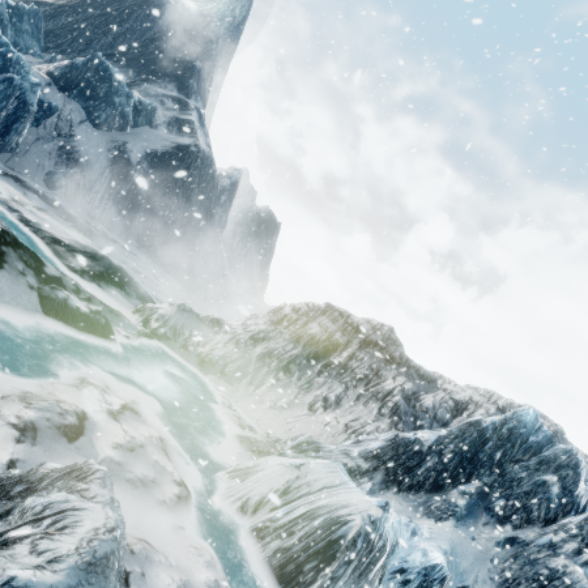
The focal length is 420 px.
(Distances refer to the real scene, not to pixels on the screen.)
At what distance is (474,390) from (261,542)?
42.7 ft

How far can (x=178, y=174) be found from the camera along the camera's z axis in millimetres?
35009

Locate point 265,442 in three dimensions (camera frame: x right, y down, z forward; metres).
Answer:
(-0.68, 3.53, 9.51)

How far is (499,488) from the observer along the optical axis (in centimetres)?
1017

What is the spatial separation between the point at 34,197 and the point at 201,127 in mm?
27946

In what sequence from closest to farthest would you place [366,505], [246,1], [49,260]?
[366,505] < [49,260] < [246,1]

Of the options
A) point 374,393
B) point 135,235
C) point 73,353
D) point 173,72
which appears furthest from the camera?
point 173,72

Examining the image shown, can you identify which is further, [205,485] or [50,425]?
[205,485]

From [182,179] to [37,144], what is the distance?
11.0 metres

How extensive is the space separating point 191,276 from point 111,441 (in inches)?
1163

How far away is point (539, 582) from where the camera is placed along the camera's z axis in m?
7.77

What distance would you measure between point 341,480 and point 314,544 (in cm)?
167

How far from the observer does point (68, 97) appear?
31.2 meters

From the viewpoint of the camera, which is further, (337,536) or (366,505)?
(366,505)

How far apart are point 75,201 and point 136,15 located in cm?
3202

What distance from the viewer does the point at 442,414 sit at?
1457cm

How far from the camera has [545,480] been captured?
1046 cm

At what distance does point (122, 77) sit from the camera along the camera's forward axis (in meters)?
34.2

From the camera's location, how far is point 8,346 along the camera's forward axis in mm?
6427

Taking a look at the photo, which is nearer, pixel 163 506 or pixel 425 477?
pixel 163 506

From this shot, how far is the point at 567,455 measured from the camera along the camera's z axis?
11.3 meters

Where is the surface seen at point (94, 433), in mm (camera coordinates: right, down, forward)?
(-2609, 1831, 5158)

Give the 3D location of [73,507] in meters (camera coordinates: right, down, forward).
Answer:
(-1.38, 1.34, 2.42)
